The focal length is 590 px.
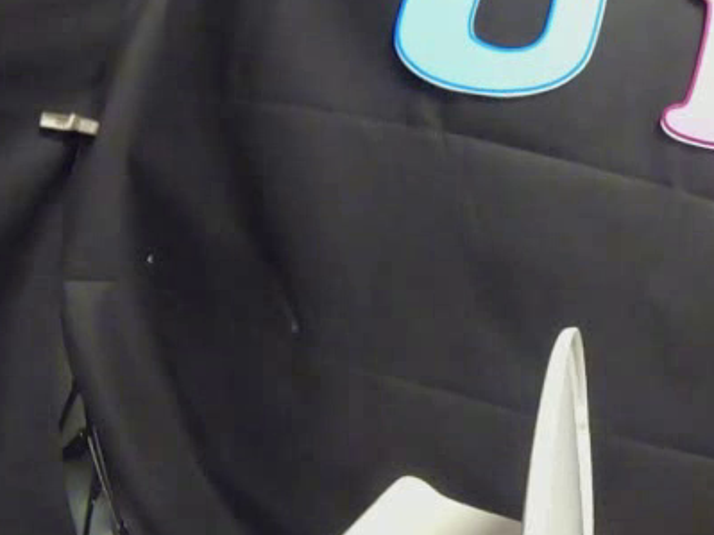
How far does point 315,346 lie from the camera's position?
2.787 feet

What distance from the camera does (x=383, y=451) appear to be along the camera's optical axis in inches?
32.77

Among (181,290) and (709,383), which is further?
(181,290)

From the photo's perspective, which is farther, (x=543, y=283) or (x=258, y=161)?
(x=258, y=161)

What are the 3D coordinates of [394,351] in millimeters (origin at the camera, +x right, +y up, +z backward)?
(50, -132, -803)

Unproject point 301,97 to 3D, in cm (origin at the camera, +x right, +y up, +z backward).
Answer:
(-9.5, 27.8, -82.2)

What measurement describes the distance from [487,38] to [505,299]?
1.329 ft

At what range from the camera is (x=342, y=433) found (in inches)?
33.67

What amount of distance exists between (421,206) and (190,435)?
0.617 metres

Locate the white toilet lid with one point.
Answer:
(562, 428)

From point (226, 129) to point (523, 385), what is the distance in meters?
0.615

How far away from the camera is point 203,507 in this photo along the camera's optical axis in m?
1.017

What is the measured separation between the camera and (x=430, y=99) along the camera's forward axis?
754mm

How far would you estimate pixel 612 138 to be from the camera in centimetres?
66.9

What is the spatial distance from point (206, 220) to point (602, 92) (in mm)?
606

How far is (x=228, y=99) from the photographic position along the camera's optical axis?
0.868 metres

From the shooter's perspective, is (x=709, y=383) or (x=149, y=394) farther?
(x=149, y=394)

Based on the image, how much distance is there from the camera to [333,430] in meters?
0.861
